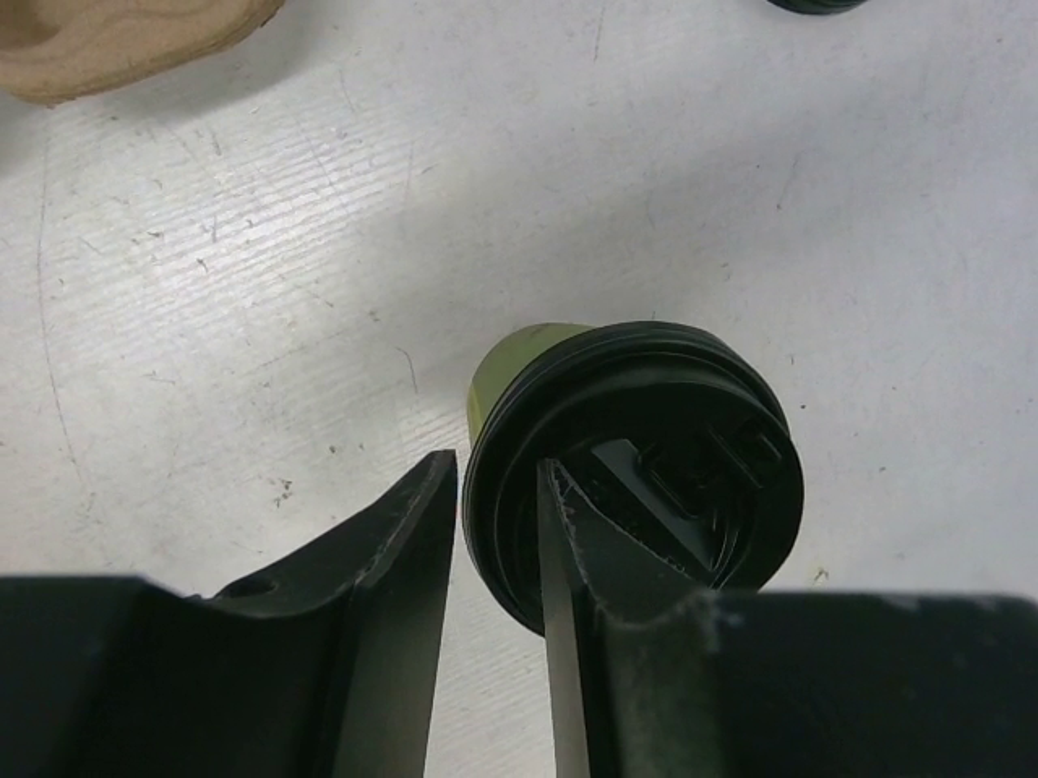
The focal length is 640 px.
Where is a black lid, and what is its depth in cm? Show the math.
Pixel: (654, 414)
Endpoints: (462, 503), (789, 434)
Size in the image = √((789 - 462)² + (503 - 434)²) = 334 px
Actual size ≈ 8.0 cm
Depth = focal length · actual size / size in the image = 640 · 8.0 / 334 = 15.3 cm
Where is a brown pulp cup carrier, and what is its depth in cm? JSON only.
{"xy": [67, 49], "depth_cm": 16.0}
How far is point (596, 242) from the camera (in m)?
0.258
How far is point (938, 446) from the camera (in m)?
0.317
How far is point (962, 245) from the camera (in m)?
0.291
